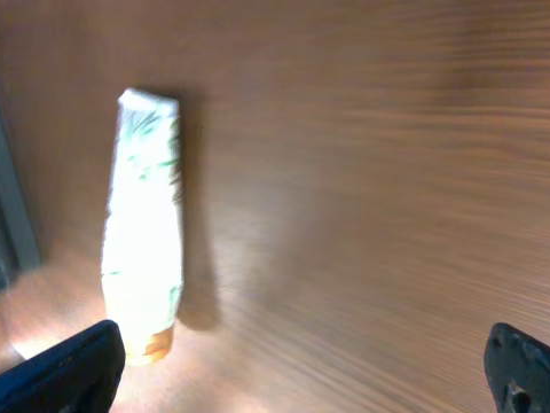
1. Report the depth value at the point at (154, 368).
(1) 81 cm (2) 11 cm (3) 22 cm (4) 42 cm
4
2. camera to the point at (281, 192) distance pls
(1) 15 cm (2) 23 cm
2
3. Estimate the true distance between the point at (241, 356) and the point at (274, 106).
(1) 20 cm (2) 11 cm (3) 6 cm
1
4. Measured from the camera, is the point at (241, 356) farther than the point at (344, 264)?
(1) No (2) Yes
2
5. Check if the point at (274, 106) is closer to camera than the point at (170, 264).
(1) No (2) Yes
2
6. How much distance separates the camera from the point at (259, 344)?
(1) 29 cm (2) 41 cm
1
7. How far are the point at (259, 344) and the point at (344, 264) from each other?
(1) 12 cm (2) 18 cm (3) 41 cm (4) 27 cm
1
8. If I drew a straight line from the point at (281, 192) to the point at (170, 264), how long would it be?
(1) 3 cm (2) 8 cm (3) 13 cm (4) 5 cm
3
